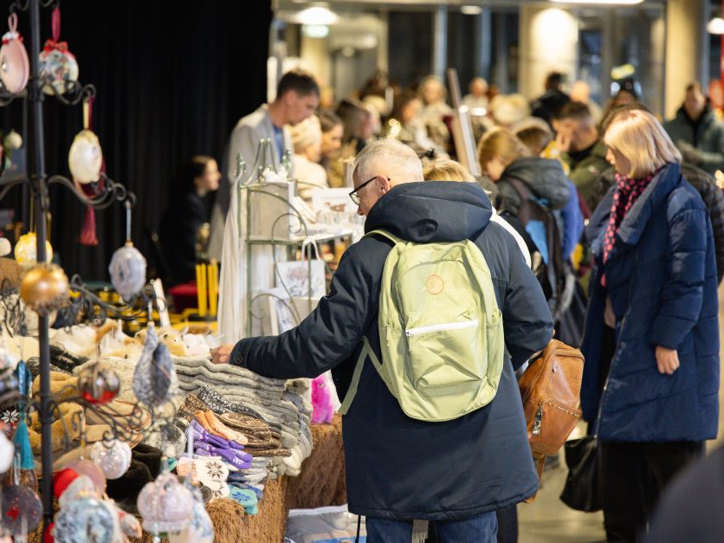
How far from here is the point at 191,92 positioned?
14701 millimetres

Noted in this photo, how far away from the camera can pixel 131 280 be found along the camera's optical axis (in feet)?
11.1

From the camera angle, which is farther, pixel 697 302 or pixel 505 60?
pixel 505 60

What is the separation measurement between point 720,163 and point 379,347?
10641 millimetres

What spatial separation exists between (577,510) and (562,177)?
149 cm

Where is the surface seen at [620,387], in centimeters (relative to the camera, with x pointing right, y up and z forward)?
(84, -38, 627)

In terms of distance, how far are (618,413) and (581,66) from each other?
1956 centimetres

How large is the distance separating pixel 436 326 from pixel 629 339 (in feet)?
7.32

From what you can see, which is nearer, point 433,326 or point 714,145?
point 433,326

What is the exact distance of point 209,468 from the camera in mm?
4834

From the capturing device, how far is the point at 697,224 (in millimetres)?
6069

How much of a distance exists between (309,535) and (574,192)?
10.7ft

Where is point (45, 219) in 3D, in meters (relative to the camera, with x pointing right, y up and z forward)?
(-0.56, 0.09, 3.40)

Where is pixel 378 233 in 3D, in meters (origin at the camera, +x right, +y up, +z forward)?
(0.04, 0.08, 4.28)

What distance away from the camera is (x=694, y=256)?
6.03 metres

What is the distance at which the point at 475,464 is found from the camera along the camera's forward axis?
4204 millimetres

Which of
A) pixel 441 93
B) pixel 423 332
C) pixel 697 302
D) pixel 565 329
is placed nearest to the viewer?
pixel 423 332

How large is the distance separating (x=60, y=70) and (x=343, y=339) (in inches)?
34.6

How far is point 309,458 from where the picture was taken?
5.94m

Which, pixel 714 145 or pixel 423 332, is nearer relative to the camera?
pixel 423 332

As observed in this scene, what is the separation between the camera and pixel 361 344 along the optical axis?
431cm

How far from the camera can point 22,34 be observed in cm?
1048

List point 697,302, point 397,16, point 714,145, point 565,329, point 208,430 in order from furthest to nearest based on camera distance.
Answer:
point 397,16 > point 714,145 > point 565,329 > point 697,302 > point 208,430
